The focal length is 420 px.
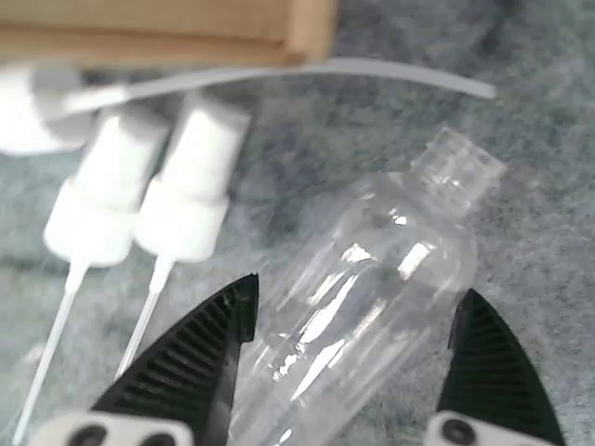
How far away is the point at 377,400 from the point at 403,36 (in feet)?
0.437

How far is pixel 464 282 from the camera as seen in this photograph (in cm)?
13.9

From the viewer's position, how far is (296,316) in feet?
0.474

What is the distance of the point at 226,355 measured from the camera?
0.327 ft

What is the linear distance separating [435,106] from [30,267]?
0.147m

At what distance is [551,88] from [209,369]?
0.371ft

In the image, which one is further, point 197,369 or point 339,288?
point 339,288

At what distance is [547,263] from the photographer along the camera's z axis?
0.137 meters

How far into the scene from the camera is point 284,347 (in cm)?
15.4

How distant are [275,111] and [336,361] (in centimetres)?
9.0

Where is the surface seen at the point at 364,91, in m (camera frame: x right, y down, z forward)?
(0.020, -0.036, 0.118)

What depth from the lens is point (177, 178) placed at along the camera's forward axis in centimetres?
12.3

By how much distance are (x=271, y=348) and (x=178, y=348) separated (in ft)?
0.211

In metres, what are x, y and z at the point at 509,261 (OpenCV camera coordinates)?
(0.070, 0.013, 0.137)

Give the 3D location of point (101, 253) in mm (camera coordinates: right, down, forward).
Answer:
(-61, 10, 133)

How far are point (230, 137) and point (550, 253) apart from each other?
107 mm

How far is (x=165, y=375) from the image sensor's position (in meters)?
0.090

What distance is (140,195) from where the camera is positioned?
5.12 inches

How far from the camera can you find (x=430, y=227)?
0.434 ft

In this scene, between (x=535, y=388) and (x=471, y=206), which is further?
(x=471, y=206)
